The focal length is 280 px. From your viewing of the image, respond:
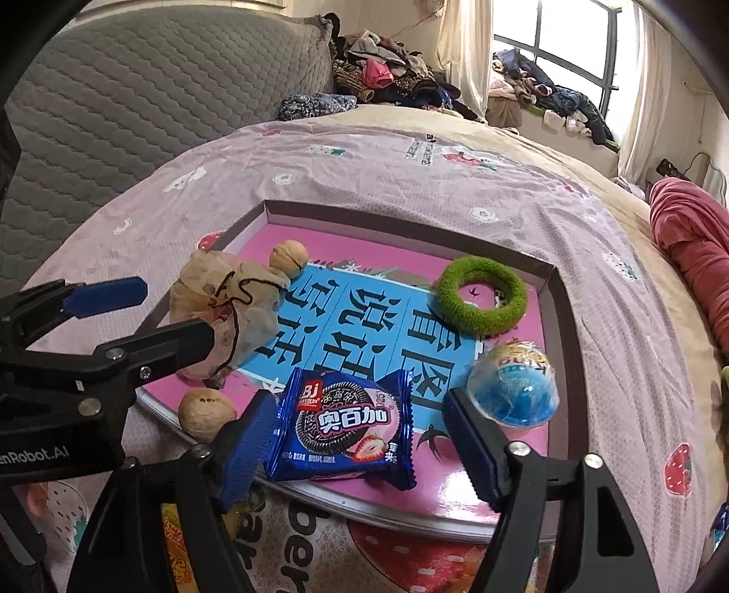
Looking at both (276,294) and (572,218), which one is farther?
(572,218)

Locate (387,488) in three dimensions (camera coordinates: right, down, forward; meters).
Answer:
(0.013, 0.091, 0.131)

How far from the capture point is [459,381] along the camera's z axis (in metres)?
0.174

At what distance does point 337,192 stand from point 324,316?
0.610 ft

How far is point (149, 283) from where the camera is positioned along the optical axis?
22.5 cm

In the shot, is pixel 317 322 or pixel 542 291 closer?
pixel 317 322

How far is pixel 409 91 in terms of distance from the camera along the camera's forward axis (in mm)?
1194

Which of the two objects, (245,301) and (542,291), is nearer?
(245,301)

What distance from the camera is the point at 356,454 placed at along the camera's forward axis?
0.392ft

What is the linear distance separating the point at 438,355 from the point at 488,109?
8.012 ft

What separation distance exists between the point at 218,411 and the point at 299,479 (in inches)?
2.27

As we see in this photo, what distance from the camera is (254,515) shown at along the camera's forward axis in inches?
4.70

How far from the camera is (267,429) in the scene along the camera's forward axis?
10.0 centimetres

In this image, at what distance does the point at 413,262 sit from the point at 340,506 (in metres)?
0.203

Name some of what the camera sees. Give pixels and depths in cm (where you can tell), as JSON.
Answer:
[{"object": "blue cookie packet", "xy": [341, 429], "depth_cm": 12.7}, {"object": "blue capsule ball", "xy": [512, 388], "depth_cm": 11.5}, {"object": "green fuzzy ring", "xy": [481, 297]}, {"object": "shallow box", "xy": [553, 292], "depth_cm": 21.1}]

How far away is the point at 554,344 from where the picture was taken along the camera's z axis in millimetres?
185

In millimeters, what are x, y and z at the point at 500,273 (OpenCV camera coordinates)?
(119, -40, 217)

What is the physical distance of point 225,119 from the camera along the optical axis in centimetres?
63.7
